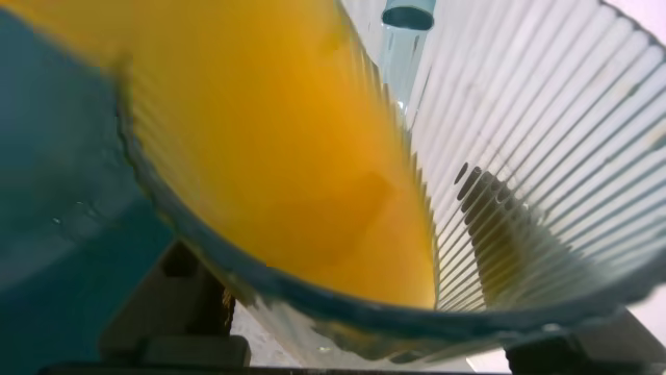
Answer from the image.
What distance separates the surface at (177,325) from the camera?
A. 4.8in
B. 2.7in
B
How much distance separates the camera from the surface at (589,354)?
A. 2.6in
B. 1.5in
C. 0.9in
A
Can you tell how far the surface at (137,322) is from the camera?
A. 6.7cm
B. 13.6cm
A
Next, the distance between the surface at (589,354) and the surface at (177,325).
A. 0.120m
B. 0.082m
B
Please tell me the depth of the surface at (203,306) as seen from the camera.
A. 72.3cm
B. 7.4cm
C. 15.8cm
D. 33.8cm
B
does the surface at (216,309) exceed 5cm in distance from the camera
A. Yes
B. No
A
